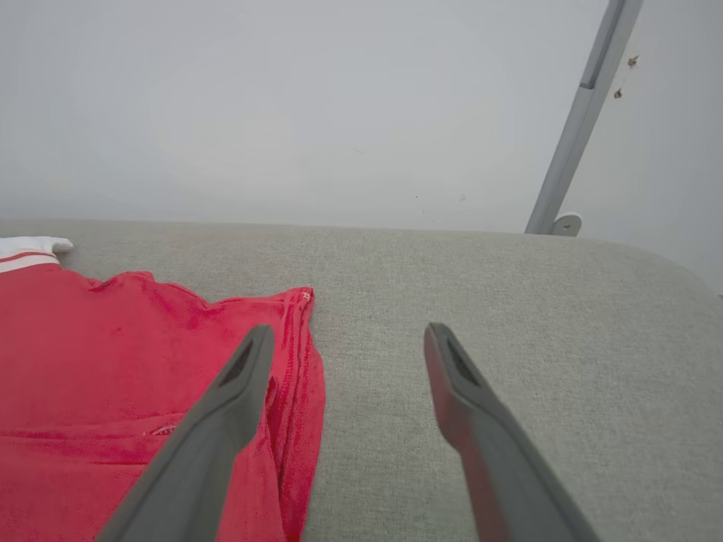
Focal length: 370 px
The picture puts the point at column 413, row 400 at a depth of 0.251 meters.
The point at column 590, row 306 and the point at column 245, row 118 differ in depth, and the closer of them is the point at column 590, row 306.
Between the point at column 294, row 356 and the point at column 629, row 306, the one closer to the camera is the point at column 294, row 356.
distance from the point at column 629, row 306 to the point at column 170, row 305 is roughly 0.390 meters
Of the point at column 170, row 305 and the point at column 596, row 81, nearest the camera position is the point at column 170, row 305.
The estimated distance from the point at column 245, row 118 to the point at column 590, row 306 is 0.444 meters.
